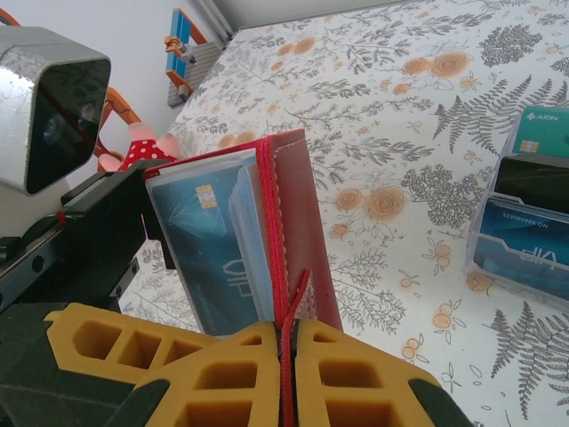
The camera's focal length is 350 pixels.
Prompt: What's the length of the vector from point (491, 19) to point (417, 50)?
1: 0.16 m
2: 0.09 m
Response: 2

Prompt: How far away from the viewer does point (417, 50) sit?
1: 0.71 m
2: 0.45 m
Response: 2

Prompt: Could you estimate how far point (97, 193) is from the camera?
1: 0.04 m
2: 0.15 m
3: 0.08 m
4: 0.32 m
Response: 2

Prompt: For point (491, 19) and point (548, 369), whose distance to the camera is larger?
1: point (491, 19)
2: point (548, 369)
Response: 1

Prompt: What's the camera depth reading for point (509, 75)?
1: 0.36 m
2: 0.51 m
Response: 1

